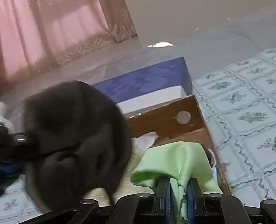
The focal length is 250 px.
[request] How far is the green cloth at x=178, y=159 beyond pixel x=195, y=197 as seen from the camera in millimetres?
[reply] 45 mm.
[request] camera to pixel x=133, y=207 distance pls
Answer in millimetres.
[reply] 85 mm.
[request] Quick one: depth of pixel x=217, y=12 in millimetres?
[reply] 1236 mm.
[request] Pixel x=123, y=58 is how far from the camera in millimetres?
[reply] 1193 mm.
